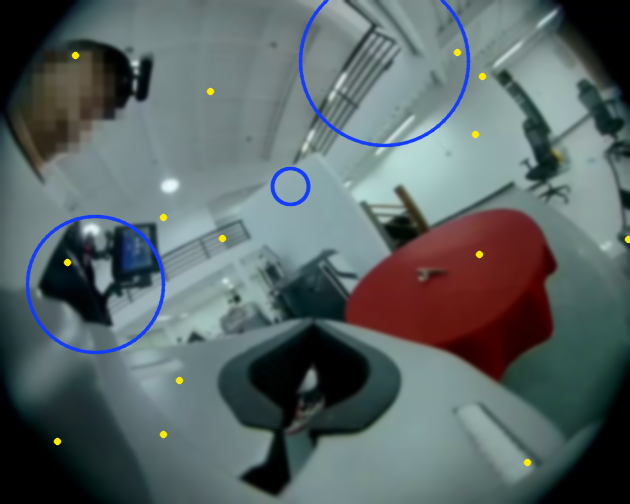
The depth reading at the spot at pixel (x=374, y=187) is 402 cm.
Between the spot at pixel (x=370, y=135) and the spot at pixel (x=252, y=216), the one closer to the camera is the spot at pixel (x=370, y=135).
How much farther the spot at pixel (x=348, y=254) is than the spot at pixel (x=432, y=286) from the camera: 129 cm.
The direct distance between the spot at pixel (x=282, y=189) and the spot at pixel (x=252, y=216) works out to 175 cm.
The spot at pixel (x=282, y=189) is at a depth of 225 cm.
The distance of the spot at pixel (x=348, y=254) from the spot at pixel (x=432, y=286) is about 129 cm.
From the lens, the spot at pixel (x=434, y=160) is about 257 cm away.
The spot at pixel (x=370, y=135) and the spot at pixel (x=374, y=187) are 155 cm apart.
